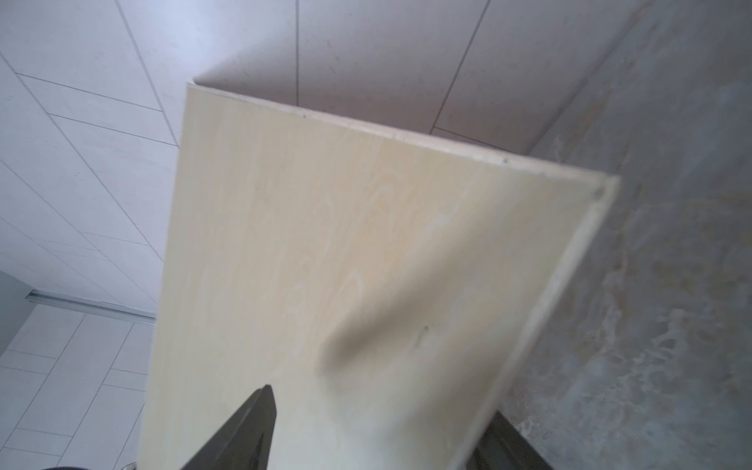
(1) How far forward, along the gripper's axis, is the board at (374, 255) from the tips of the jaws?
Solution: 2.1 cm.
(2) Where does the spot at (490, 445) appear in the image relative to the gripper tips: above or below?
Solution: Below.
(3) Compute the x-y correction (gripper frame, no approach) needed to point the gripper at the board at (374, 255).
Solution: Right: 0.2 cm; up: 4.2 cm.
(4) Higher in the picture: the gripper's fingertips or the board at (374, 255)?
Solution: The board at (374, 255).
